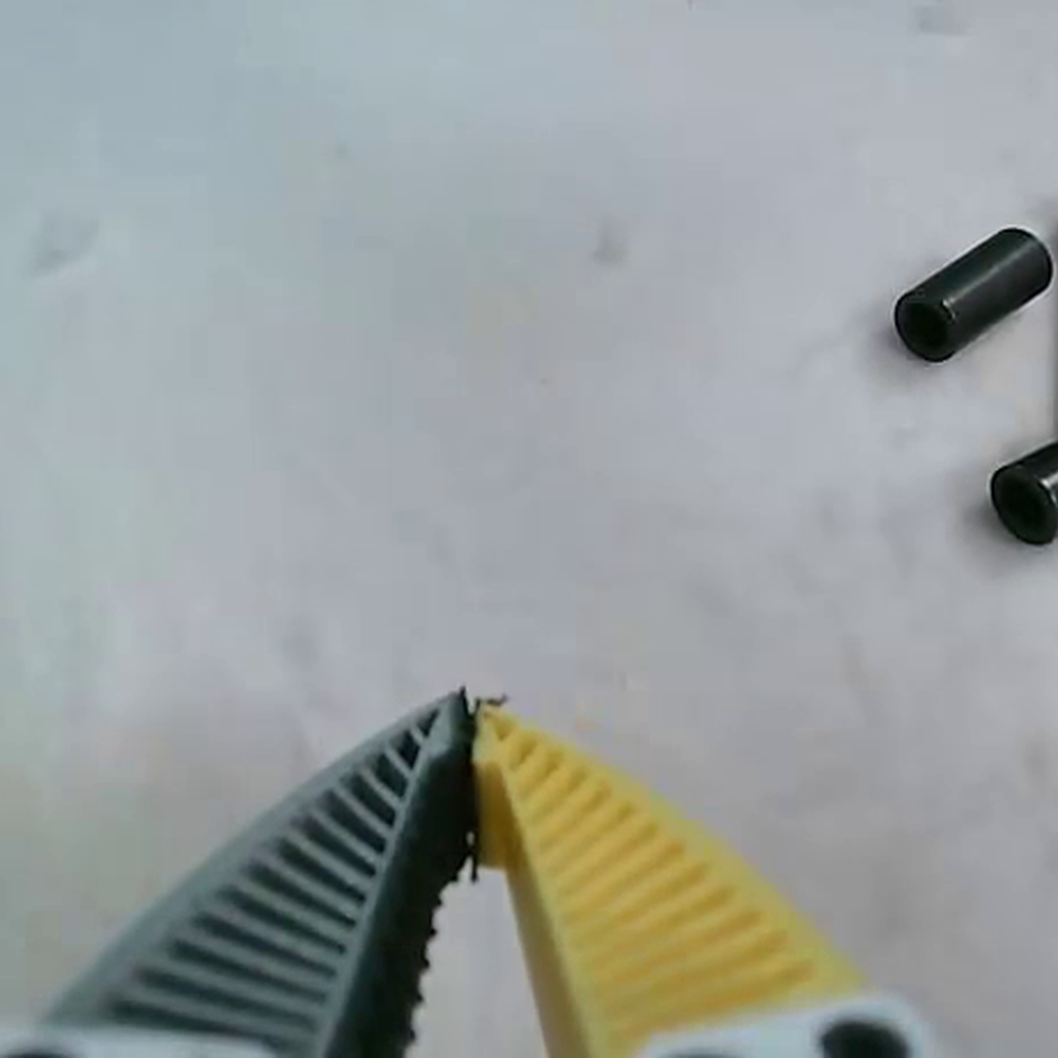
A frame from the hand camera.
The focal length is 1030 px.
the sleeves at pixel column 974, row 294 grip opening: 0.7 in
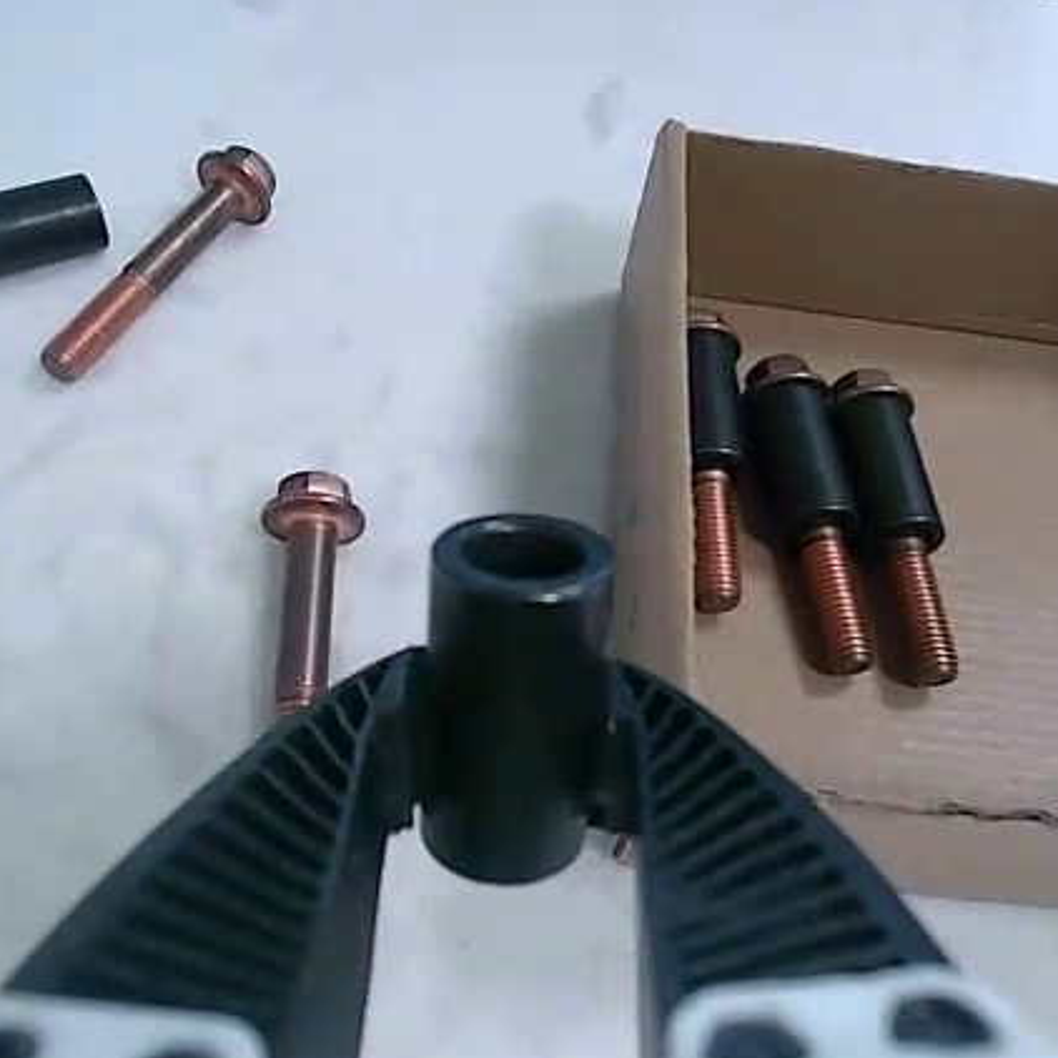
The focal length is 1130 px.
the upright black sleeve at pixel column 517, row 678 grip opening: 0.8 in
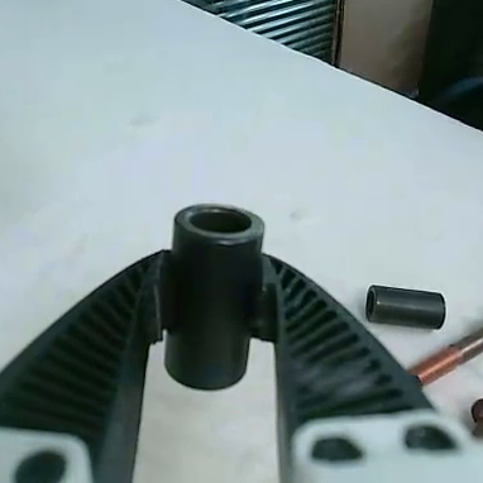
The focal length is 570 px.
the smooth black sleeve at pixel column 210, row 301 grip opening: 0.7 in
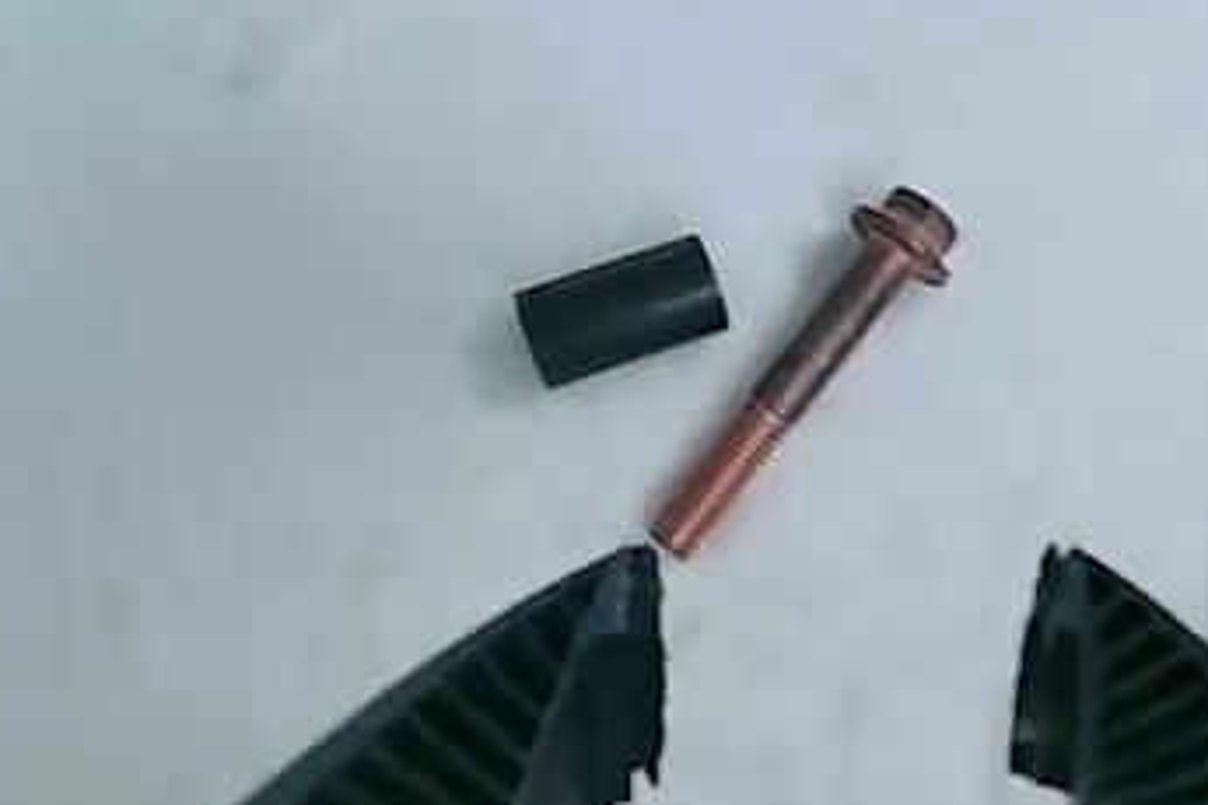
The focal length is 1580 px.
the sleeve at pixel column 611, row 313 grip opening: 0.7 in
